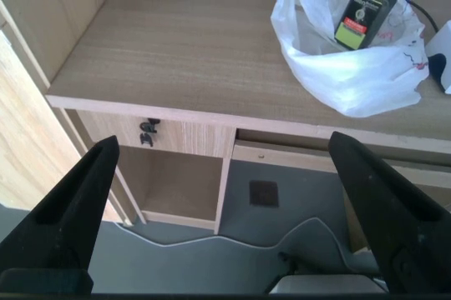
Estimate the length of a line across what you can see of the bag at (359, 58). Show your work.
Real size ~ 21.6 cm
Edge pixels: (286, 58), (427, 58)
Apparent size = 427 - 286 = 141 px
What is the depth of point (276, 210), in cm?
109.1
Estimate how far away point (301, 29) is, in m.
0.518
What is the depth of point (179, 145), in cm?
53.8
